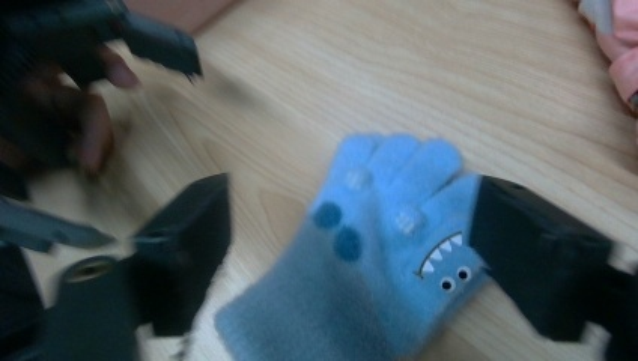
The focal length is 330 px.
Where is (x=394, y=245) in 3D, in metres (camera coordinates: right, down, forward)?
(0.033, 0.029, 0.143)

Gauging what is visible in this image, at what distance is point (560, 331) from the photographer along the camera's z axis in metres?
0.07

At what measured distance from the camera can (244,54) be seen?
24.5 centimetres

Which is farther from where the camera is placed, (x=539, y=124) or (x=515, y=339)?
(x=539, y=124)

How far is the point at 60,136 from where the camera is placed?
0.20m

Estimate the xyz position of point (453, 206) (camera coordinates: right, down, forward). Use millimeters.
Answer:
(60, 12, 145)

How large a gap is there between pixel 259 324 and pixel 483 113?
6.13 inches

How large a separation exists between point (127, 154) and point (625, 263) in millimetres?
274

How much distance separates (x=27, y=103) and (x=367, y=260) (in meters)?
0.19

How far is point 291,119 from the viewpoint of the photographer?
20.5cm

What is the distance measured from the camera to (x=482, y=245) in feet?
0.29

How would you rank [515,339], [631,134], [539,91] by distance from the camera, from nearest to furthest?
[515,339] → [631,134] → [539,91]

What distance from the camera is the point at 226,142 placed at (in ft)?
0.68

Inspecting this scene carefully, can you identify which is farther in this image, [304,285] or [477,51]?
[477,51]

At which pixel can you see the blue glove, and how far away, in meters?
(384, 254), 0.142 meters

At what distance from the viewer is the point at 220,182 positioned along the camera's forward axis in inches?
3.57

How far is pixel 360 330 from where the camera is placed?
129 mm

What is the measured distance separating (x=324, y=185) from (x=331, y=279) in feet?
0.16
